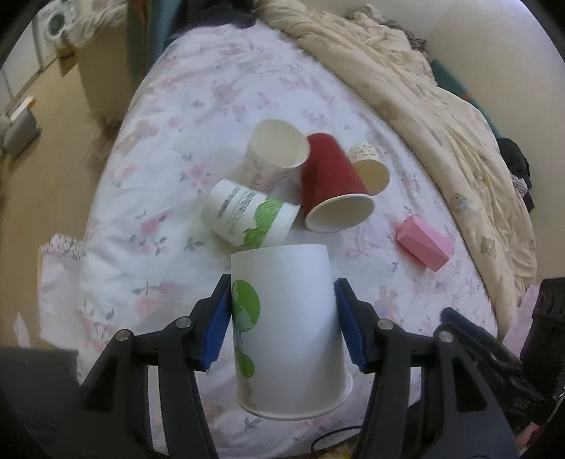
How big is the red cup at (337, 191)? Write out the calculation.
Physical span ≈ 12.2 cm
Edge pixels: (337, 142), (338, 231)
Span in pixels = √((338 − 337)² + (231 − 142)²) = 89 px
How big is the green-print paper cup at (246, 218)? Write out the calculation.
Physical span ≈ 8.2 cm
Edge pixels: (205, 203), (287, 233)
Span in pixels = √((287 − 205)² + (233 − 203)²) = 87 px
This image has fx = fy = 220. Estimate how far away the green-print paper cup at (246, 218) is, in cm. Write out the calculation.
Distance from the camera = focal length × physical span ÷ span in pixels = 220 × 8.2 ÷ 87 = 20.7 cm
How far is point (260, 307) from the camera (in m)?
0.088
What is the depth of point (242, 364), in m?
0.089
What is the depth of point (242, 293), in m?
0.094
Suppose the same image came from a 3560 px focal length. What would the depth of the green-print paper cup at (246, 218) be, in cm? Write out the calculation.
Distance from the camera = focal length × physical span ÷ span in pixels = 3560 × 8.2 ÷ 87 = 335.5 cm
